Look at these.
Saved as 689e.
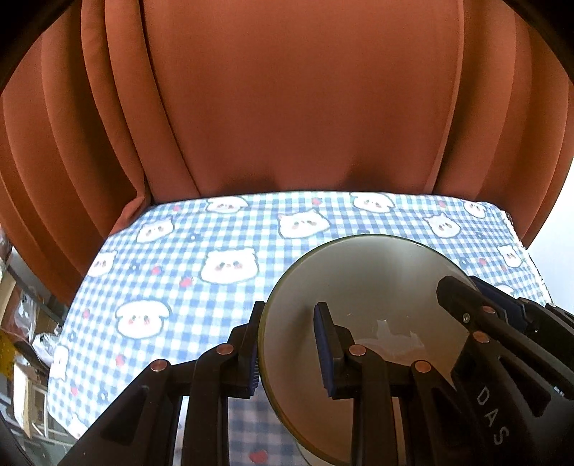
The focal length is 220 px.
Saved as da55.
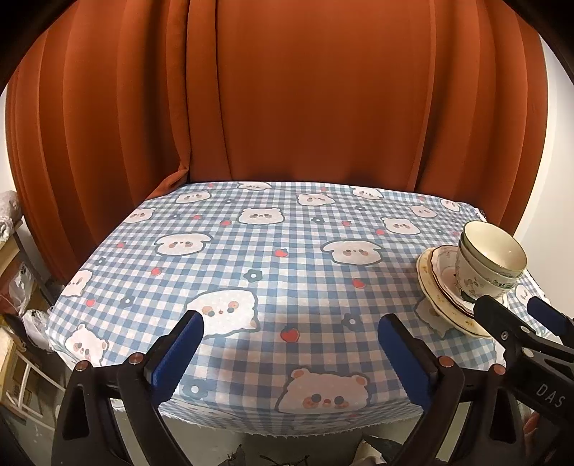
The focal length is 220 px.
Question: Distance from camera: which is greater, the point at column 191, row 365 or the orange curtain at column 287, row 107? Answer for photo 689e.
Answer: Of the point at column 191, row 365 and the orange curtain at column 287, row 107, the one farther from the camera is the orange curtain at column 287, row 107.

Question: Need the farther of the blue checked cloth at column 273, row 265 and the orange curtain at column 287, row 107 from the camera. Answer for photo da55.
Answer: Of the blue checked cloth at column 273, row 265 and the orange curtain at column 287, row 107, the more remote from the camera is the orange curtain.

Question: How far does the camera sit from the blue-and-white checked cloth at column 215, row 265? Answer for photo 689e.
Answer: The distance between the lens and the blue-and-white checked cloth at column 215, row 265 is 36.9 cm.

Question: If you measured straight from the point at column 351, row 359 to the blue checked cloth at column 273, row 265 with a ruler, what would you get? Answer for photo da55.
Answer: The 3D distance between the point at column 351, row 359 and the blue checked cloth at column 273, row 265 comes to 19.2 cm.

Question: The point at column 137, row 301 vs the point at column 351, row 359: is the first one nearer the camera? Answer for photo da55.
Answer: Nope

